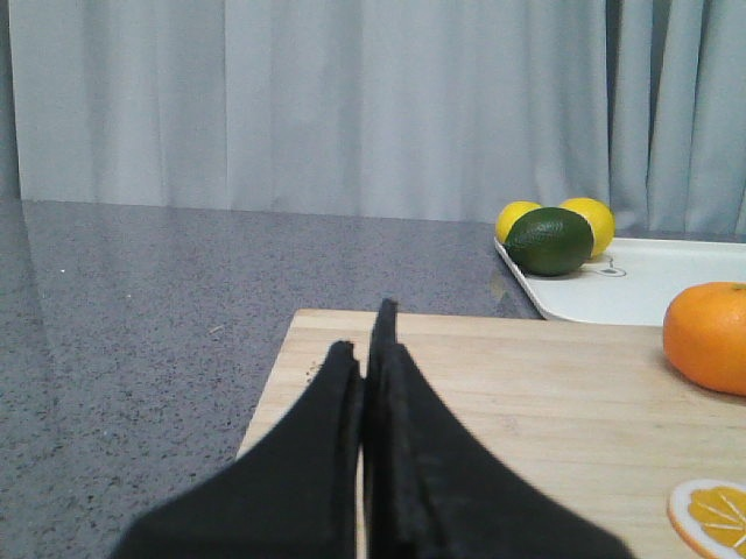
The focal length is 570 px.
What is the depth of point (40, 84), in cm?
73.6
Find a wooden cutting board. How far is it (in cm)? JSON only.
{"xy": [581, 407], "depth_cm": 30.4}
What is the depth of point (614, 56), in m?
0.729
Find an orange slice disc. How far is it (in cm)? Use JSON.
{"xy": [705, 507], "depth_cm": 22.9}
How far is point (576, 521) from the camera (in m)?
0.061
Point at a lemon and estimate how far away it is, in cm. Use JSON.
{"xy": [599, 216], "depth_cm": 59.8}
